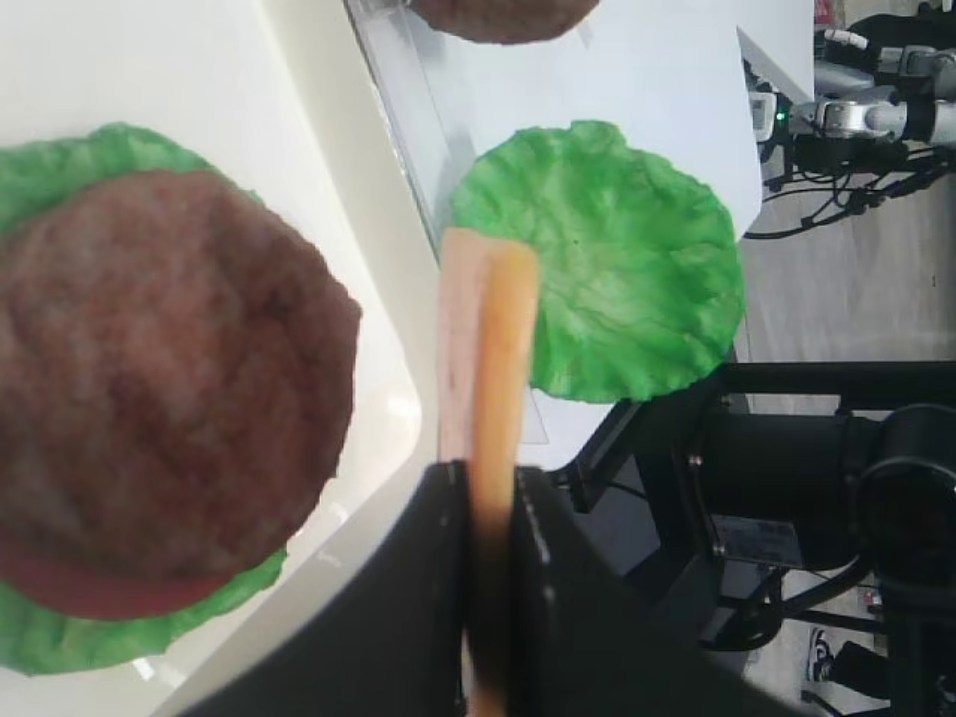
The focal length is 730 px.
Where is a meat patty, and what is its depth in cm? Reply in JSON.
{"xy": [177, 329], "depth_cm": 14.7}
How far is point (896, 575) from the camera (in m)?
0.406
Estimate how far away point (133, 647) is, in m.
0.163
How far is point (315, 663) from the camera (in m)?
0.066
